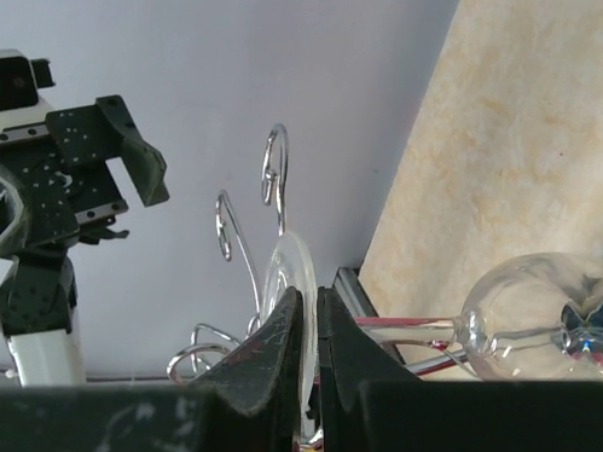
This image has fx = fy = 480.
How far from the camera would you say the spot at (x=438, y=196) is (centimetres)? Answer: 64.5
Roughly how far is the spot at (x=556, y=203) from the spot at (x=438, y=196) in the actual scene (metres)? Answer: 0.198
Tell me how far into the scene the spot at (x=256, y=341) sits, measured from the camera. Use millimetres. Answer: 98
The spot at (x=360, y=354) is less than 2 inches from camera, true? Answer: No
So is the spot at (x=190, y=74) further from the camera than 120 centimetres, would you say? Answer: No
